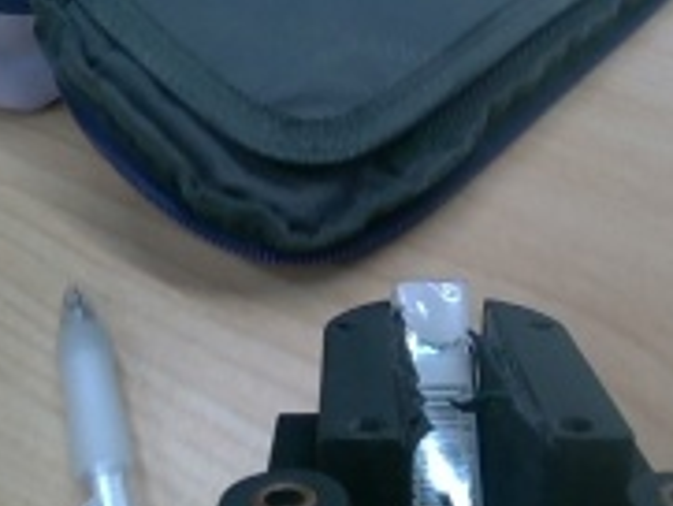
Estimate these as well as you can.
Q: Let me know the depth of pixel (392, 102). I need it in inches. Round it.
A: The depth is 8 inches.
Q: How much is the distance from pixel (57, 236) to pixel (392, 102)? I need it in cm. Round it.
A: 9 centimetres
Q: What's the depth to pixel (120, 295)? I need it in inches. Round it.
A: Depth: 8 inches.
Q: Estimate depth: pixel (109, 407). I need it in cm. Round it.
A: Depth: 16 centimetres.
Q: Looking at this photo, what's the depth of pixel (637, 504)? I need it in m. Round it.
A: Maybe 0.07 metres.
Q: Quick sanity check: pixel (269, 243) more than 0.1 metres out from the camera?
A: yes
